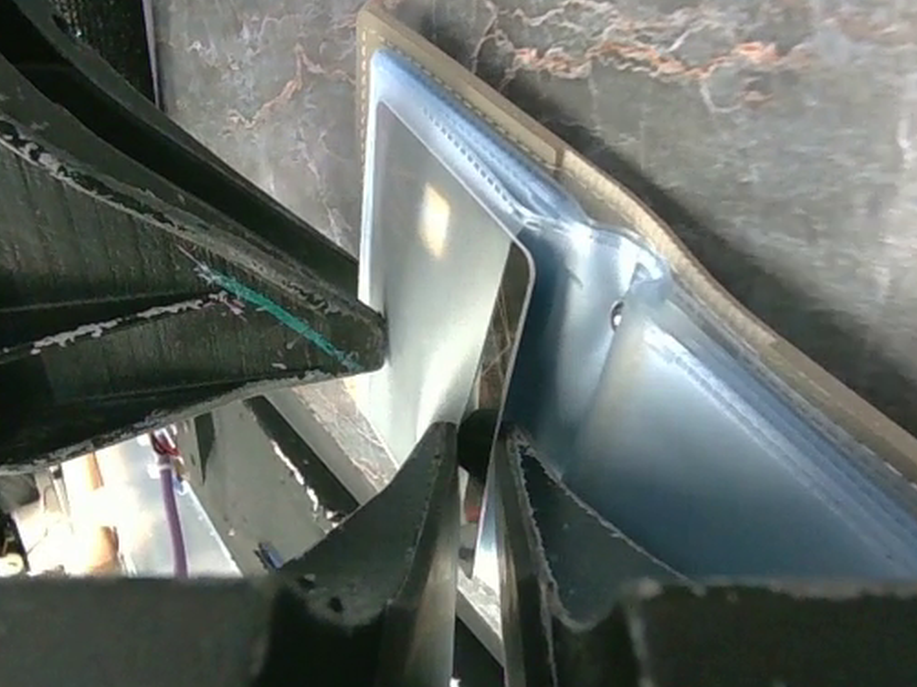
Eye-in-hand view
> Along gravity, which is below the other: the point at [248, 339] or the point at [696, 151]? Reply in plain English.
The point at [696, 151] is lower.
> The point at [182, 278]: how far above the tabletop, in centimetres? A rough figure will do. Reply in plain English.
It's 5 cm up.
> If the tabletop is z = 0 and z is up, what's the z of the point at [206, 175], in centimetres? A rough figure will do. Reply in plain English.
Its height is 4 cm.
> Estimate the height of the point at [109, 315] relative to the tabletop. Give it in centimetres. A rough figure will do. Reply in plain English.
It's 6 cm up.
